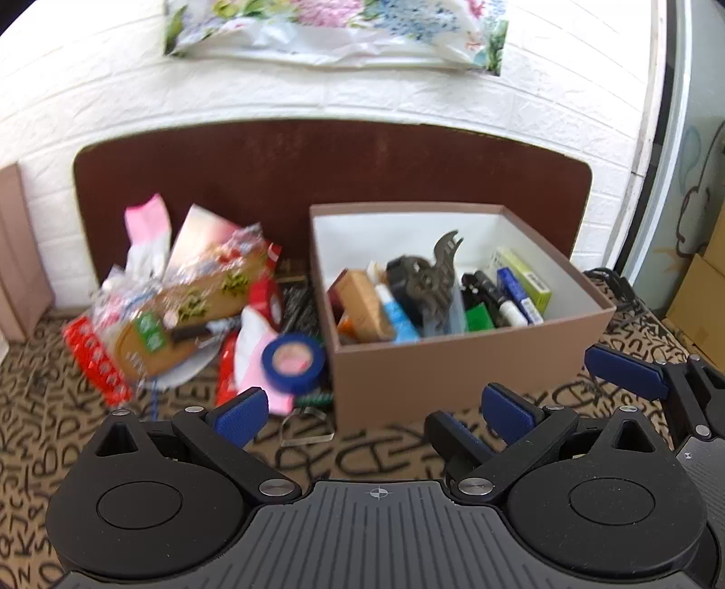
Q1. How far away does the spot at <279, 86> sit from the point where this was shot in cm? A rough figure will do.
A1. 35

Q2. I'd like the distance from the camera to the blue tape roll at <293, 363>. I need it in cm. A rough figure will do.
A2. 28

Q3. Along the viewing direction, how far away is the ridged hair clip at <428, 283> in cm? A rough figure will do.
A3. 34

